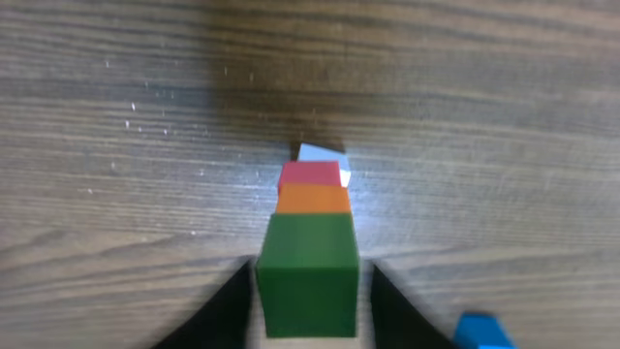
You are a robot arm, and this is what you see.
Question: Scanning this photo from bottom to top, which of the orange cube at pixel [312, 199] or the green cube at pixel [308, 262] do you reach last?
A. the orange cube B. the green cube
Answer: A

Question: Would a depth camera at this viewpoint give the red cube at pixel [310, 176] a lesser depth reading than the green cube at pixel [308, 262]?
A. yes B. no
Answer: B

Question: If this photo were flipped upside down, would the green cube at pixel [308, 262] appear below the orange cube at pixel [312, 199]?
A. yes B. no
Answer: B

